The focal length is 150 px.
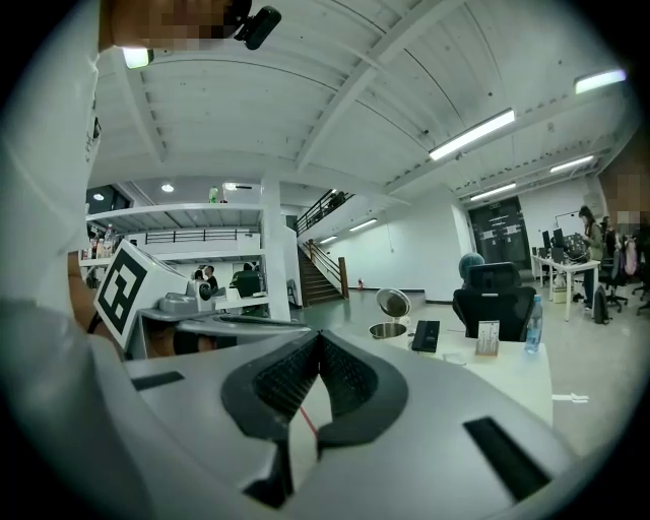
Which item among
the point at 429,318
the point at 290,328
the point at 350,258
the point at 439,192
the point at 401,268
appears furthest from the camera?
the point at 350,258

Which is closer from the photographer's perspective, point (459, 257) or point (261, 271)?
point (261, 271)

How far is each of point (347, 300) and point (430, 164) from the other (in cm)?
387.8

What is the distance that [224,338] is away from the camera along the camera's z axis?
0.093m

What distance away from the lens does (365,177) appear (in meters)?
2.743

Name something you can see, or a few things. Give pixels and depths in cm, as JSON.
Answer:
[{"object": "kettle", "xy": [387, 331], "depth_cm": 49.7}]

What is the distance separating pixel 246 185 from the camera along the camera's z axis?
4.575 feet

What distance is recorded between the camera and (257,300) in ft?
4.058

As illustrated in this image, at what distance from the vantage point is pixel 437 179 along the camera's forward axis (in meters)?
2.751

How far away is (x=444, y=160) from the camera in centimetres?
191.3

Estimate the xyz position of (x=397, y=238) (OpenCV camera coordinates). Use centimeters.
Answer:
(218.6, -56.9, 426.9)

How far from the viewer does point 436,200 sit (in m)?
3.185

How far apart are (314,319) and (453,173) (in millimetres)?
4364

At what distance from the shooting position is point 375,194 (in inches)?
117.40

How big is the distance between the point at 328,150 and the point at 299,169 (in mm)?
519

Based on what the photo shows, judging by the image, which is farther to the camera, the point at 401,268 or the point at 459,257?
the point at 401,268

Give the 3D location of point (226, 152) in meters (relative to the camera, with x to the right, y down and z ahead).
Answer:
(-1.320, -1.428, 1.649)

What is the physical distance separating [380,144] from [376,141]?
0.098 m
